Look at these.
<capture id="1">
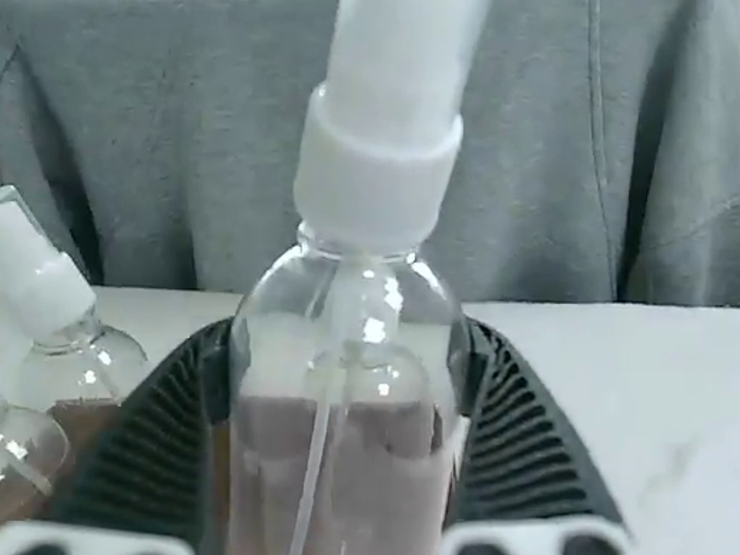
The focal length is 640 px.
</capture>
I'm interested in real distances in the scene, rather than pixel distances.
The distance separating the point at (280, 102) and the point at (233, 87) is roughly three centimetres.
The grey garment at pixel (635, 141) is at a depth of thirty-nine centimetres.
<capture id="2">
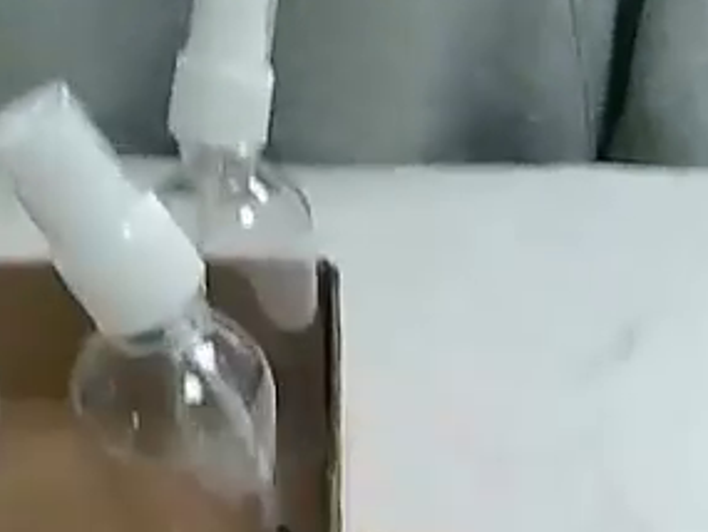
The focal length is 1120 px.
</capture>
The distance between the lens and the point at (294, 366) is thirty-four centimetres.
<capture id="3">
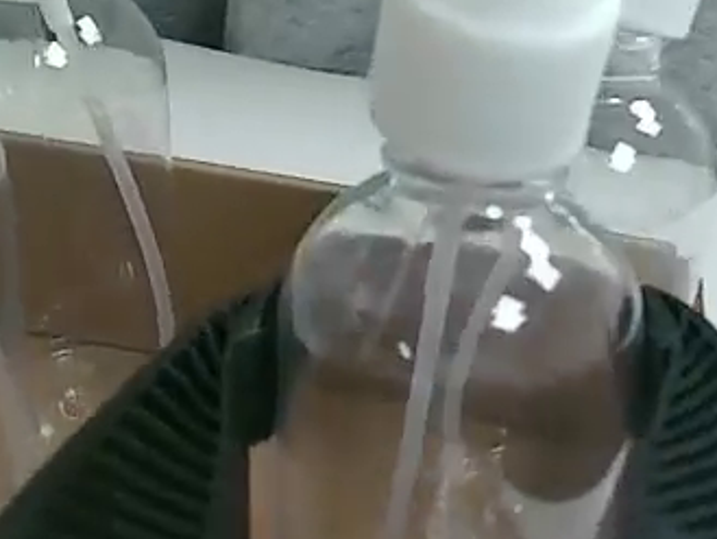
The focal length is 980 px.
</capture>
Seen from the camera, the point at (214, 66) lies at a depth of forty-three centimetres.
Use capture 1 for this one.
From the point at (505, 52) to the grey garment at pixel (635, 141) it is ten centimetres.
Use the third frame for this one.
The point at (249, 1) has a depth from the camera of forty-one centimetres.
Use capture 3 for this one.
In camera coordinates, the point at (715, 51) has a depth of thirty-seven centimetres.
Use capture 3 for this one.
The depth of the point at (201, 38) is forty-four centimetres.
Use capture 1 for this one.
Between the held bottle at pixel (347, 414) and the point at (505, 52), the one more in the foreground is the held bottle at pixel (347, 414).
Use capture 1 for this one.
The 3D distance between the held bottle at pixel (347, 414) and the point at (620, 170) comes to thirty-three centimetres.
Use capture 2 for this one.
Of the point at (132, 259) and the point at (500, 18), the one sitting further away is the point at (500, 18).
